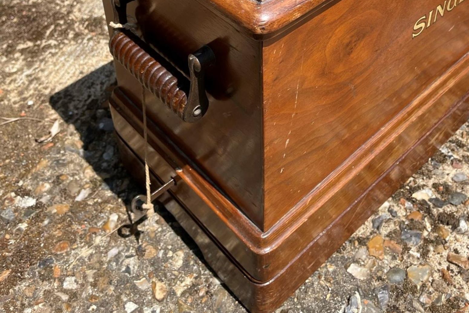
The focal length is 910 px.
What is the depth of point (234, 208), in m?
0.831
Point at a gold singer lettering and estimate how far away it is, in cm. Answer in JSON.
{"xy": [445, 6], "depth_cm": 90.0}
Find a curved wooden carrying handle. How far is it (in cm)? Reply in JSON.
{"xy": [156, 69], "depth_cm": 77.5}
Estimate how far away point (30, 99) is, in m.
1.124
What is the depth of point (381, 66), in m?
0.850
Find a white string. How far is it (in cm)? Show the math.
Position in the image: (145, 150)
Endpoints: (143, 86), (148, 209)
Size in pixels = sqrt((148 - 143)^2 + (209 - 86)^2) = 123 px
Physical size ≈ 11.9 cm
Depth = focal length * physical size / size in pixels = 910 * 11.9 / 123 = 88.0 cm
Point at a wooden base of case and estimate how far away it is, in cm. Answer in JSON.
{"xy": [341, 191], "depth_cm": 87.8}
